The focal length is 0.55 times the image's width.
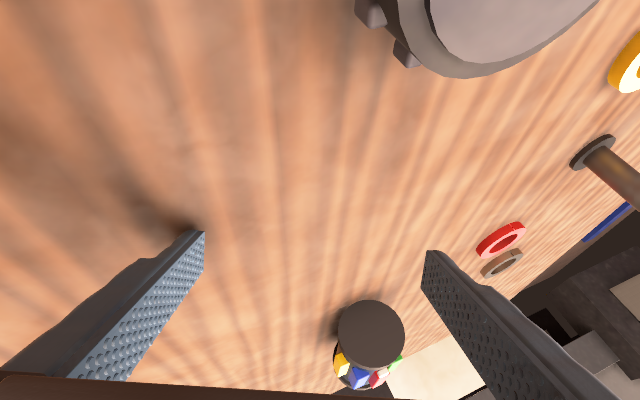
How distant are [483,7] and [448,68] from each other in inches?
0.86

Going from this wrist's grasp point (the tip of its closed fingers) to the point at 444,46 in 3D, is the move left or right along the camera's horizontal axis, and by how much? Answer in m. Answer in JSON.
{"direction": "right", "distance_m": 0.042}

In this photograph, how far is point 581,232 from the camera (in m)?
0.658

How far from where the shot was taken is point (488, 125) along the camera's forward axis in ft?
0.803

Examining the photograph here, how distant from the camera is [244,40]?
131 millimetres

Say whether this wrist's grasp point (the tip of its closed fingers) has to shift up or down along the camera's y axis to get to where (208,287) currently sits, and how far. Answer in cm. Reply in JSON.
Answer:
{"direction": "down", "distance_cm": 2.8}

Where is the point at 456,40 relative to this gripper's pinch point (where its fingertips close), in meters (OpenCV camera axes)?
(0.045, -0.084, -0.093)

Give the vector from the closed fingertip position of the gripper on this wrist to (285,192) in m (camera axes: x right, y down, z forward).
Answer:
(-0.017, -0.039, 0.004)

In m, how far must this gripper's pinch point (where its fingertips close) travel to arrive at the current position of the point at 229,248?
0.061

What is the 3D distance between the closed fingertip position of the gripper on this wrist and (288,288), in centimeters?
12.1

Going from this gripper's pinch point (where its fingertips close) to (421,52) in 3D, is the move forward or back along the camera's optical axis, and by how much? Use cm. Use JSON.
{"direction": "back", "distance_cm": 9.1}

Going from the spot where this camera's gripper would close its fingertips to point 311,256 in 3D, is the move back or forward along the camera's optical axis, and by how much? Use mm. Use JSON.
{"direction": "forward", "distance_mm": 81}

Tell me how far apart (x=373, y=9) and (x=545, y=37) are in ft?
0.220

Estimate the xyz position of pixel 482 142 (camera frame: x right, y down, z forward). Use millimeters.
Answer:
(117, -41, 259)

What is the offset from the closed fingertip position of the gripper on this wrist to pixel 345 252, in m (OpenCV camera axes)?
(0.024, 0.010, 0.101)

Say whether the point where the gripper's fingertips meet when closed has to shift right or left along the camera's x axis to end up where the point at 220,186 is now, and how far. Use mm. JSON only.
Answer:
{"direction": "left", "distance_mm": 48}

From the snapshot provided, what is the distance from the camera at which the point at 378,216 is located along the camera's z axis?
0.281m

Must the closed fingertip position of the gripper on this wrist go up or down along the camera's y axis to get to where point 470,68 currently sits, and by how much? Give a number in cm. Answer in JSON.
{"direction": "up", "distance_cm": 8.2}

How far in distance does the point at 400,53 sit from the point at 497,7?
1.36 inches

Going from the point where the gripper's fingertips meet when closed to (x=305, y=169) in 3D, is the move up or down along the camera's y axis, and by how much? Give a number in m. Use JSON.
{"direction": "up", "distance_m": 0.051}
